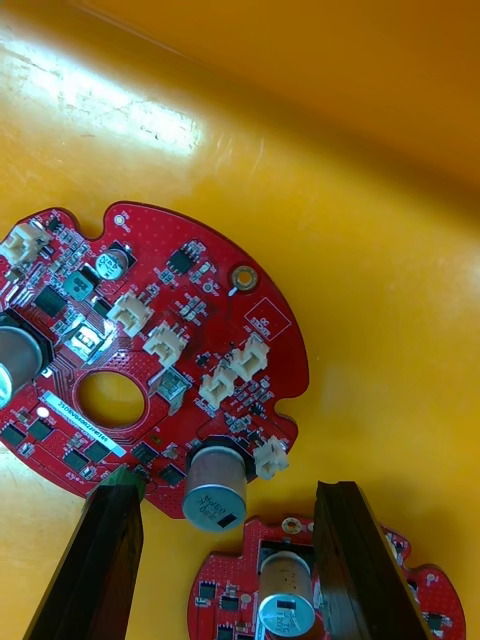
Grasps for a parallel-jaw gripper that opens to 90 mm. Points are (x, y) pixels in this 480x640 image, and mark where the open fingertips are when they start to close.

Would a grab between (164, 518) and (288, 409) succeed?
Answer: Yes

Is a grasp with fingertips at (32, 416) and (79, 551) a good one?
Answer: No

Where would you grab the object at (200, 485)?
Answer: [[204, 404], [223, 538]]

